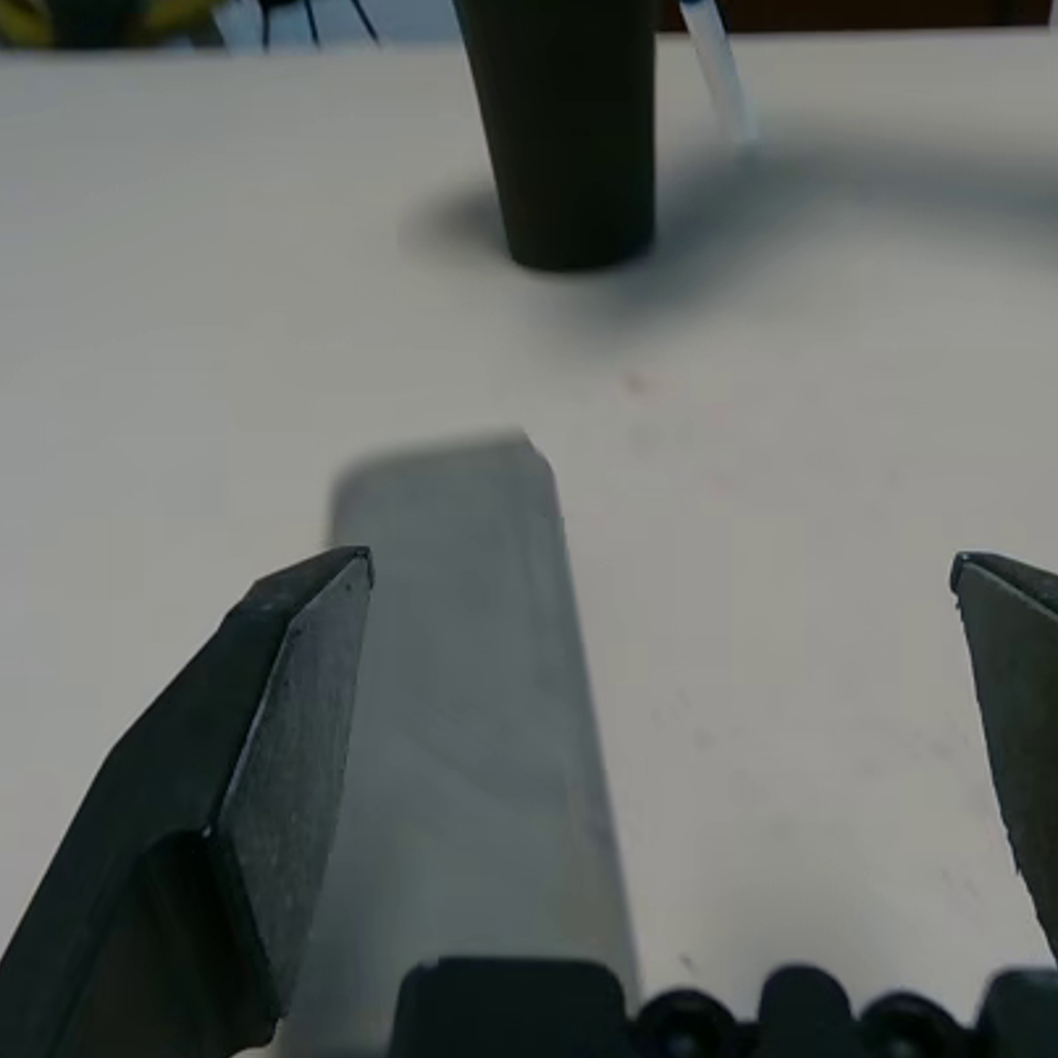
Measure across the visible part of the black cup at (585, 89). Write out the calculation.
True size ≈ 6.3 cm
Edge pixels: (482, 114), (653, 73)
Size in pixels = √((653 − 482)² + (114 − 73)²) = 176 px
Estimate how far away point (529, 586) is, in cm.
22.8
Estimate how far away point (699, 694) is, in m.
0.226
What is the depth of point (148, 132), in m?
0.616
